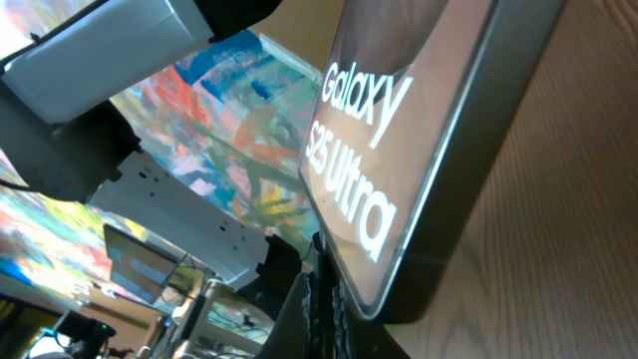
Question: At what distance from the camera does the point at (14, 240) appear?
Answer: Depth: 2491 millimeters.

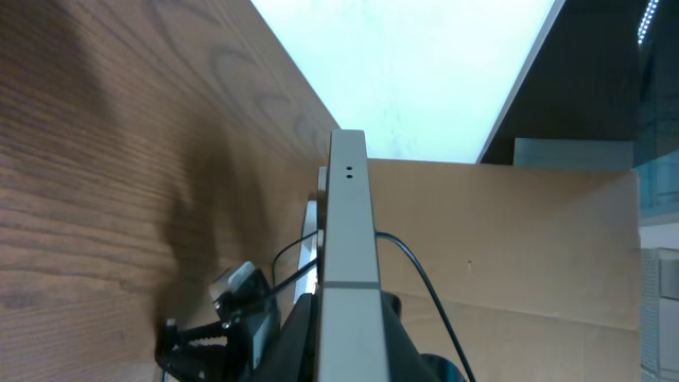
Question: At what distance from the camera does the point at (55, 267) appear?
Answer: Depth: 233 millimeters.

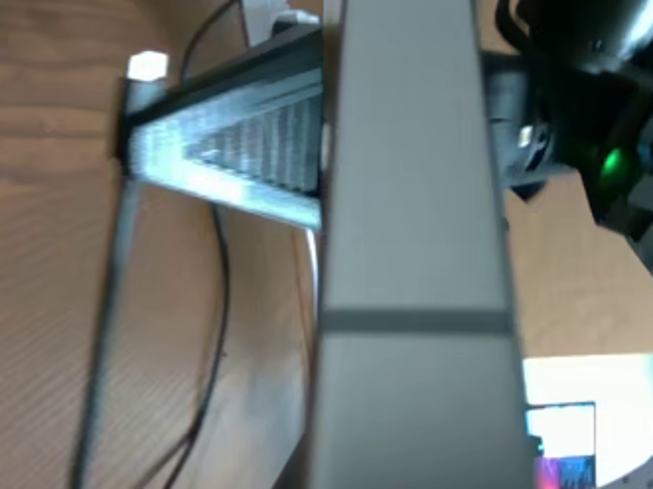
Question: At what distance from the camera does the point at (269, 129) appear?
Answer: Depth: 181 millimeters.

